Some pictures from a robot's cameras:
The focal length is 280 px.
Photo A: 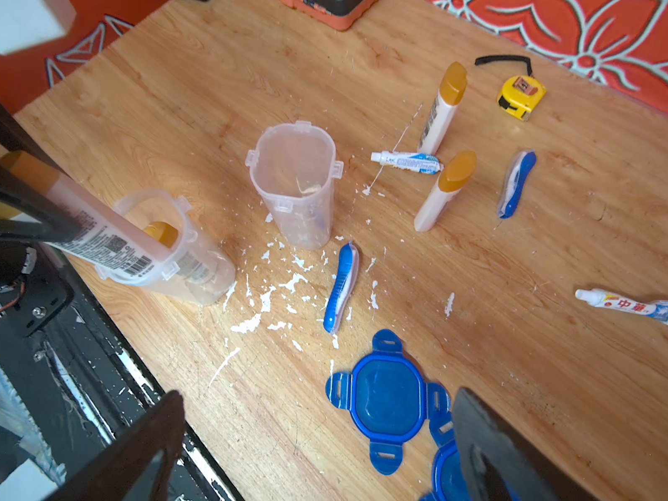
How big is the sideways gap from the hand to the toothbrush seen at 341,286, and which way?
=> Something like 24 mm right.
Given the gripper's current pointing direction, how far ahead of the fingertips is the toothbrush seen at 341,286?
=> Estimated 220 mm.
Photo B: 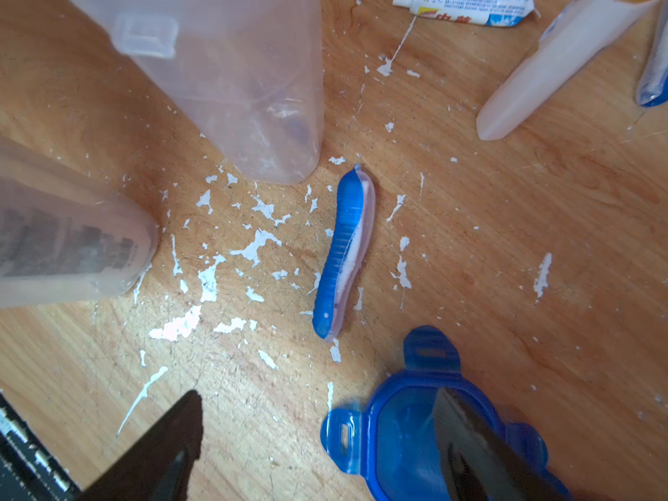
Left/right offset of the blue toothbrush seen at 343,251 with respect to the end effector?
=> About 14 mm right, I think.
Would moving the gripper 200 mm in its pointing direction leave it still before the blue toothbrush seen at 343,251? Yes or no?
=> No
